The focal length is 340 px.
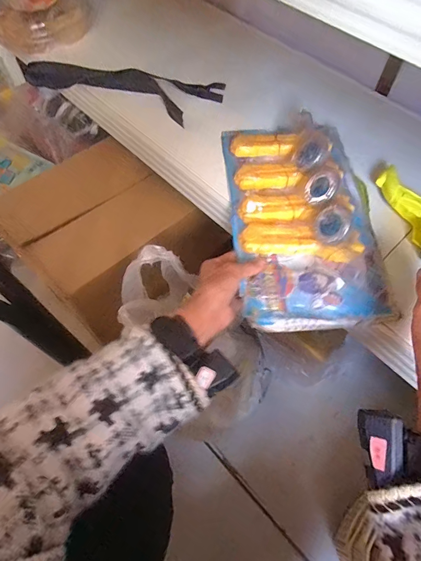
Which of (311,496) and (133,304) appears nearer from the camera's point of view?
(133,304)

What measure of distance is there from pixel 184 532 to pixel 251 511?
0.396ft

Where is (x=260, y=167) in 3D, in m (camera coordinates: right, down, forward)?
(0.073, -0.163, 0.497)

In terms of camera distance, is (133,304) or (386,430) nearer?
(386,430)

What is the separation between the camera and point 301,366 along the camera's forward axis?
2.044ft

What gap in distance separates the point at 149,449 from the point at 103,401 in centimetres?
7.6

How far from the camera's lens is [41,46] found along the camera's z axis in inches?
25.53

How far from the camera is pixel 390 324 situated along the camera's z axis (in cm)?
39.2

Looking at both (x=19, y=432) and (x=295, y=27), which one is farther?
(x=295, y=27)

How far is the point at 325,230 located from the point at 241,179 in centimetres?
14.2

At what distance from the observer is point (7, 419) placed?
27.1cm

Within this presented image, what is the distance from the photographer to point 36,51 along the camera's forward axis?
25.74 inches

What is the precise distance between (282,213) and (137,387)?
283mm

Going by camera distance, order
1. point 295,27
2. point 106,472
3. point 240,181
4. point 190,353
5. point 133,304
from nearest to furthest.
point 106,472 → point 190,353 → point 133,304 → point 240,181 → point 295,27

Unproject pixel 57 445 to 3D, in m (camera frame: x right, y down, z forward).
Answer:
(-0.121, 0.130, 0.272)

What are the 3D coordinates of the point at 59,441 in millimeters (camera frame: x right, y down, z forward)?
(-120, 127, 273)

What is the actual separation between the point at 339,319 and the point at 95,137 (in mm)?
625

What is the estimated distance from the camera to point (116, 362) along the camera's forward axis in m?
0.321

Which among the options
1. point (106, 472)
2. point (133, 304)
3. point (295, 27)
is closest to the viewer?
point (106, 472)

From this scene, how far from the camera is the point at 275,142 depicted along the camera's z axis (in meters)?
0.518

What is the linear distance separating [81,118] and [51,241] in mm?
303

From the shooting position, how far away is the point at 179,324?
35.0 cm

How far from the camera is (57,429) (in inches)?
10.84
